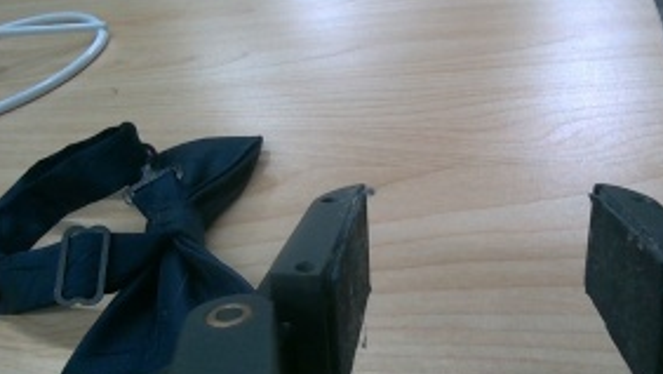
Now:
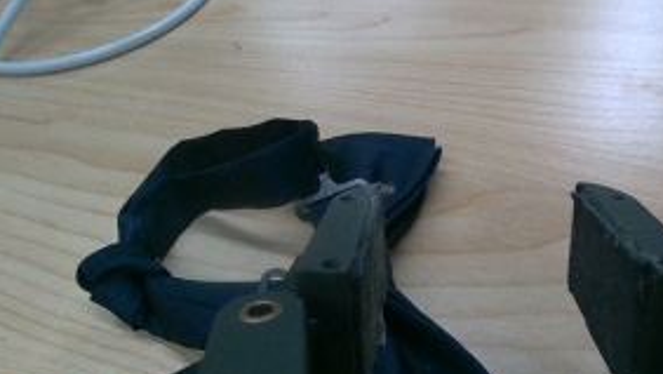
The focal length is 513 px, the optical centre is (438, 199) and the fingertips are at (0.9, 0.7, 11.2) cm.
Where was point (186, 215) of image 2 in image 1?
[44, 221]
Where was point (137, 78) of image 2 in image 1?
[23, 126]
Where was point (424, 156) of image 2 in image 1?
[241, 148]
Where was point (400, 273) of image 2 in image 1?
[215, 239]
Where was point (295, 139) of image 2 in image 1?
[115, 139]
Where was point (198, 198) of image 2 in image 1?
[53, 205]
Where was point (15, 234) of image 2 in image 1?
out of view
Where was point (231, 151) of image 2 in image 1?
[66, 156]
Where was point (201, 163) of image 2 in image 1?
[44, 170]
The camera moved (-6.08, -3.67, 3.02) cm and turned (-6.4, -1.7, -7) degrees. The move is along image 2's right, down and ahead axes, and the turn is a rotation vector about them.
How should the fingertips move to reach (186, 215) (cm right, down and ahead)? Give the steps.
Match in image 1: (44, 221)
Lens distortion: small
Corrected for the turn = (44, 221) rotated by (6.4, 1.7, 7) degrees = (69, 117)
Disparity in x = 69 - 186 = -117 px
Pixels from centre = 69 - 438 = -369 px
Depth = (focal length × move right - pixels from centre × move ahead) / disparity = (513 × (-6.08) - (-369) × 3.02) / (-117) = (-3119.04 - (-1114.38)) / (-117) = -2004.66 / (-117) = 17.1 cm
Right of the camera = (x - centre x) × depth / focal length = (186 - 438) × 17.1 / 513 = -8.4 cm
Down from the camera = (y - centre y) × depth / focal length = (215 - 199) × 17.1 / 513 = 0.5 cm
Offset = (right, down, depth) - fingertips = (-8.4, 0.5, 17.1) - (0.9, 0.7, 11.2) = (-9.3, -0.2, 5.9) cm
Would the fingertips close on that exact spot? no
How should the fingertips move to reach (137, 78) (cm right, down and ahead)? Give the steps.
Match in image 1: (23, 126)
Lens distortion: small
Corrected for the turn = (23, 126) rotated by (6.4, 1.7, 7) degrees = (52, 19)
Disparity in x = 52 - 137 = -85 px
Pixels from centre = 52 - 438 = -386 px
Depth = (focal length × move right - pixels from centre × move ahead) / disparity = (513 × (-6.08) - (-386) × 3.02) / (-85) = (-3119.04 - (-1165.72)) / (-85) = -1953.32 / (-85) = 23.0 cm
Right of the camera ≈ -13.7 cm
Down from the camera ≈ -5.4 cm
Offset = (right, down, depth) - fingertips = (-13.7, -5.4, 23.0) - (0.9, 0.7, 11.2) = (-14.6, -6.1, 11.8) cm
Would the fingertips close on that exact spot? no
